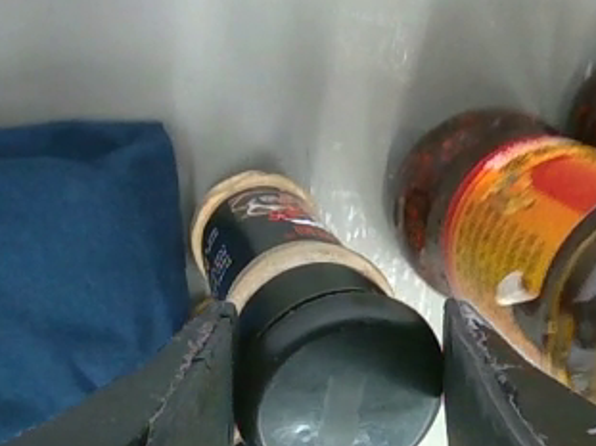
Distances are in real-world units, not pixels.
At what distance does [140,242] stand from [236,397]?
90 millimetres

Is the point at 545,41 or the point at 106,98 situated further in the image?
the point at 545,41

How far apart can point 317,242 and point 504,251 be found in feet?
0.16

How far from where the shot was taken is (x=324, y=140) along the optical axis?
0.800 feet

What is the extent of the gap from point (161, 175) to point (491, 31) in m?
0.12

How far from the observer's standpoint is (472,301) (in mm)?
203

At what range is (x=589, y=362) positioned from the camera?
0.473ft

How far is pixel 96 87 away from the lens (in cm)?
22.2

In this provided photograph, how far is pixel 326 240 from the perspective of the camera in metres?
0.18

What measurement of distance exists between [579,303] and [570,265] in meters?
0.01

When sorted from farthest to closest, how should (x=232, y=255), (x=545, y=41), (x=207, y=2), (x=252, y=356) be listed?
(x=545, y=41) > (x=207, y=2) > (x=232, y=255) > (x=252, y=356)

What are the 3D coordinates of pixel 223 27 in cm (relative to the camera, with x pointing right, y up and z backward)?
(-2.2, 5.8, -22.5)

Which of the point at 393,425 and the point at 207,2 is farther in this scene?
the point at 207,2

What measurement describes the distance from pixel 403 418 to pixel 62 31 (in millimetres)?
145

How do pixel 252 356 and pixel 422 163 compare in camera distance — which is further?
pixel 422 163

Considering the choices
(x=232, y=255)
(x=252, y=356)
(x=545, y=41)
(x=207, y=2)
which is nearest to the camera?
(x=252, y=356)

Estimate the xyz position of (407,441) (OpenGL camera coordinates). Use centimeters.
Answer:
(2.2, -4.3, -14.7)

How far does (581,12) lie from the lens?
252 mm

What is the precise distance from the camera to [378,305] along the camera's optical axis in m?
0.14

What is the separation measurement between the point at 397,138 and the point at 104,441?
0.603ft

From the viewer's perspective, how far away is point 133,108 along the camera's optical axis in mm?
226

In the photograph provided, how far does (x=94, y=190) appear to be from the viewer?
0.21 metres

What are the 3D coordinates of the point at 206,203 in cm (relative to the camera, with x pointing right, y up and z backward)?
(-2.8, 0.6, -23.3)
